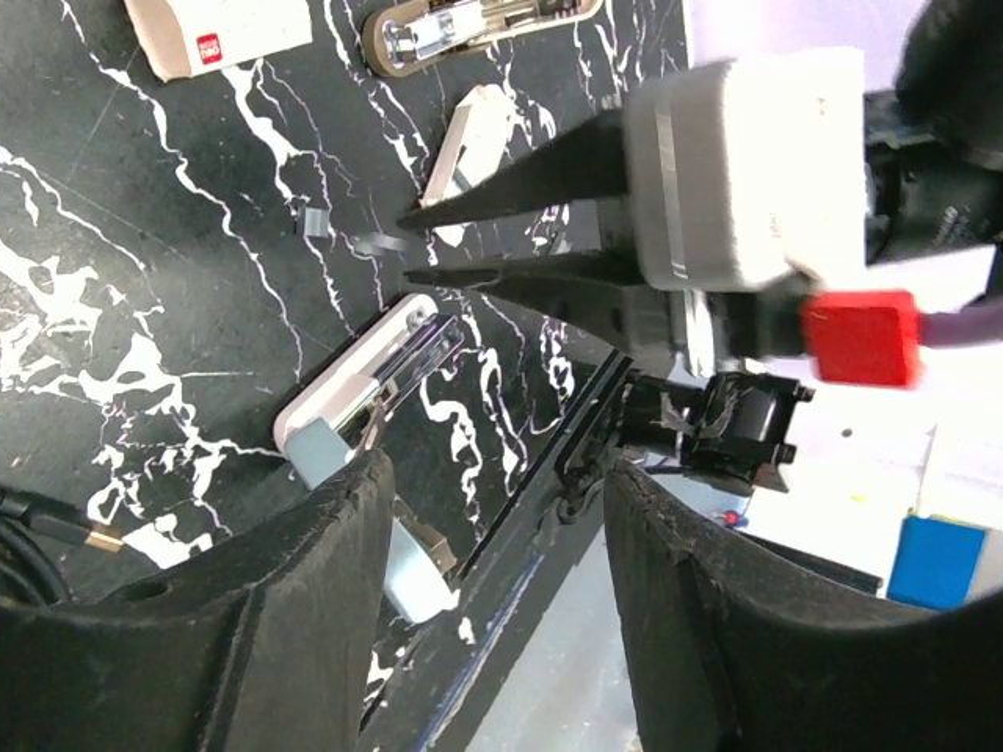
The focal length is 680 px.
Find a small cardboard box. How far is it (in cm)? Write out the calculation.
Location: (202, 35)
Edge pixels: (140, 40), (309, 40)
Apparent size = 309 − 140 = 169 px
True size ≈ 5.6 cm
Distance = focal length × true size ÷ apparent size = 680 × 5.6 ÷ 169 = 22.5 cm
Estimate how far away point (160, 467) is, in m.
0.251
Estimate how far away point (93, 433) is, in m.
0.228
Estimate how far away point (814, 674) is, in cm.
4.9
